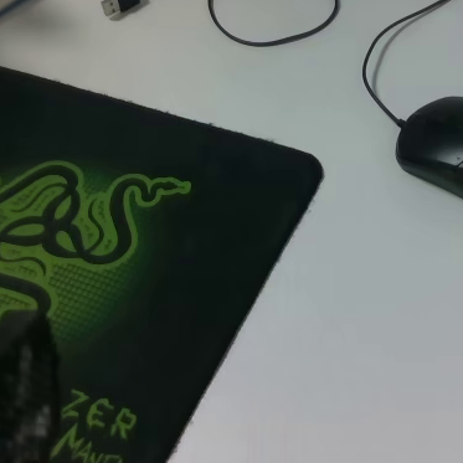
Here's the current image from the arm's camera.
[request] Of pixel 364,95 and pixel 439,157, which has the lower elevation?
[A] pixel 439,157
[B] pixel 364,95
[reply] [B]
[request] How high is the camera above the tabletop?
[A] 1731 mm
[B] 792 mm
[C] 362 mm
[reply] [C]
